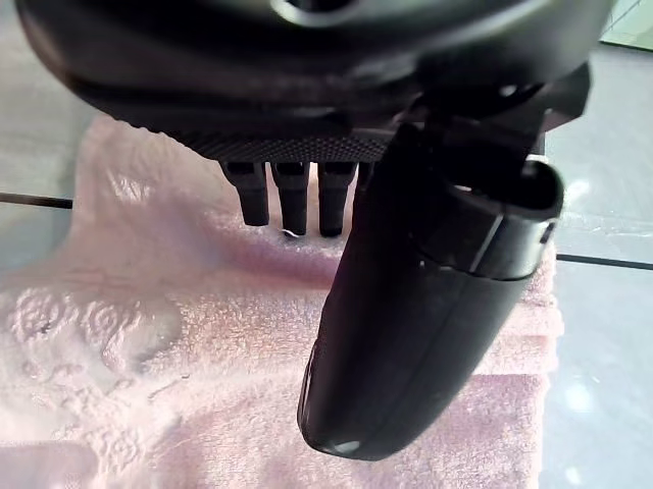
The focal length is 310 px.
(1) In terms of distance to the camera, which is greater: the surface at [344, 376] or the surface at [478, 408]? Use a full sentence.
Solution: For the surface at [344, 376] versus the surface at [478, 408], the deeper object is the surface at [478, 408].
(2) In terms of distance to the camera, which is greater: the surface at [405, 462] or the surface at [490, 340]? Use a full sentence.
Solution: For the surface at [405, 462] versus the surface at [490, 340], the deeper object is the surface at [405, 462].
(3) In terms of distance to the camera, which is greater: the surface at [318, 153] or the surface at [333, 208]? Use a full sentence.
Solution: For the surface at [318, 153] versus the surface at [333, 208], the deeper object is the surface at [333, 208].
(4) What's the camera depth reading for the surface at [247, 412]? Answer in millimeters. Use a full sentence.
Solution: The estimated depth of the surface at [247, 412] from the camera is 197 millimeters.
